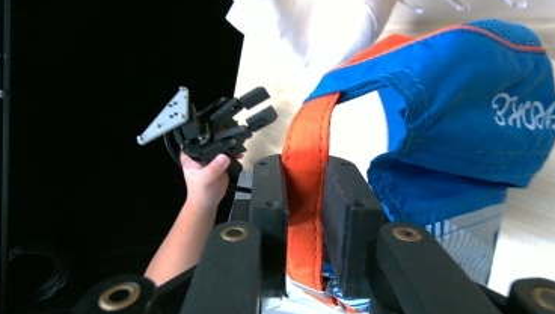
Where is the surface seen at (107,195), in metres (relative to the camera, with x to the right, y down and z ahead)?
(-0.623, 0.142, 1.191)

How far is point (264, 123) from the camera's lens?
435 millimetres

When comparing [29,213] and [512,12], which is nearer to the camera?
[512,12]

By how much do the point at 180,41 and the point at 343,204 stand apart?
1.213 m

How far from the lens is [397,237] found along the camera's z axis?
0.070 metres

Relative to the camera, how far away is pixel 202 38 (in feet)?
3.922

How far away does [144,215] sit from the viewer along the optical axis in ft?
4.250

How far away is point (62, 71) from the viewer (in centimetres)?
99.8

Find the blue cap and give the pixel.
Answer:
(469, 107)

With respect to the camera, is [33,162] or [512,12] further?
[33,162]

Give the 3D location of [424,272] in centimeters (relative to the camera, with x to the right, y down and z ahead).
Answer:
(2.7, 2.1, 5.9)

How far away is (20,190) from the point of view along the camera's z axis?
3.380ft

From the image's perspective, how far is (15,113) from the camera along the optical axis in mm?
964

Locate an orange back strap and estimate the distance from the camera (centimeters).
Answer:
[302, 157], 10.9 centimeters

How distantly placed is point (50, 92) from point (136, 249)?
680 mm

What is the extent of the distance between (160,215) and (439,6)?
1267 mm

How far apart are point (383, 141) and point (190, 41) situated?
101.0cm

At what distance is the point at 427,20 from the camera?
0.313 metres

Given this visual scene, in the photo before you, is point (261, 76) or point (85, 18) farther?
point (85, 18)
